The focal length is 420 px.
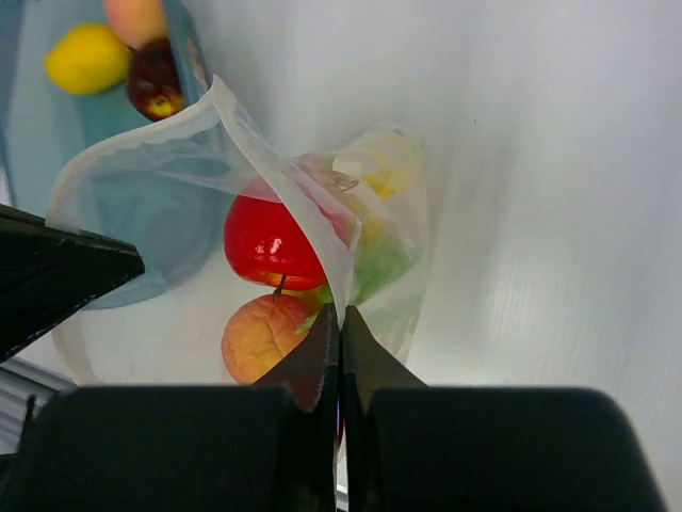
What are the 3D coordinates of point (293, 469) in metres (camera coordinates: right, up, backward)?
(-0.006, -0.023, -0.046)

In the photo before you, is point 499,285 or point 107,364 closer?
point 499,285

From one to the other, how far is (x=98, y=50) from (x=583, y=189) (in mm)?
516

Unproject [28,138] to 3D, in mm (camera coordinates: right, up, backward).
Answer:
(-426, 164, -554)

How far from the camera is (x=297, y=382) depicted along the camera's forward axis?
0.266ft

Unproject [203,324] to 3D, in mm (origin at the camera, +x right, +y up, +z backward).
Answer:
(-161, -72, -470)

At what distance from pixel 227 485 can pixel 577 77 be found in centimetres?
42.4

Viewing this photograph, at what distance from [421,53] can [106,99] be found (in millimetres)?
387

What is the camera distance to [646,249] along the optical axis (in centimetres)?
33.8

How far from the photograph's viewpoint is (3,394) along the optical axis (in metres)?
0.570

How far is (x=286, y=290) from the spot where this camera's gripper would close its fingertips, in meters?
0.131

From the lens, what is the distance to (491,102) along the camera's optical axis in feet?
1.235

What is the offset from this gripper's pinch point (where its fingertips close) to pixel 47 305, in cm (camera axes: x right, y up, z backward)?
(-13.0, -0.1, -3.4)

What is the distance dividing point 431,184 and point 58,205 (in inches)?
11.78

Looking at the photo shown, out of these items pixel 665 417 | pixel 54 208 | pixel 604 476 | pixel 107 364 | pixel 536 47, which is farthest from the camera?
pixel 107 364

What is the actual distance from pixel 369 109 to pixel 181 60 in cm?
18.2

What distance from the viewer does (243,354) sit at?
0.835ft

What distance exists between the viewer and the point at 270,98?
446 millimetres

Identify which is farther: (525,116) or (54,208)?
(525,116)

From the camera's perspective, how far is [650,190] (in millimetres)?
337

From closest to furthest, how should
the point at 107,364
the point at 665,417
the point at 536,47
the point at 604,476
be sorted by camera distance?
the point at 604,476 < the point at 665,417 < the point at 536,47 < the point at 107,364

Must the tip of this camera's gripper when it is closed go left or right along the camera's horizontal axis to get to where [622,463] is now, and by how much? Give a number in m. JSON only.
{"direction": "right", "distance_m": 0.022}

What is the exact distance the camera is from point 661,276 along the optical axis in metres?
0.334

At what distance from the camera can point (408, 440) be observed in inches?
1.23

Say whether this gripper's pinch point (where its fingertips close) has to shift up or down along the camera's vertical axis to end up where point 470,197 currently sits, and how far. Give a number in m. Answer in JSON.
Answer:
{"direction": "up", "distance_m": 0.077}

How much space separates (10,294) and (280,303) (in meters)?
0.137
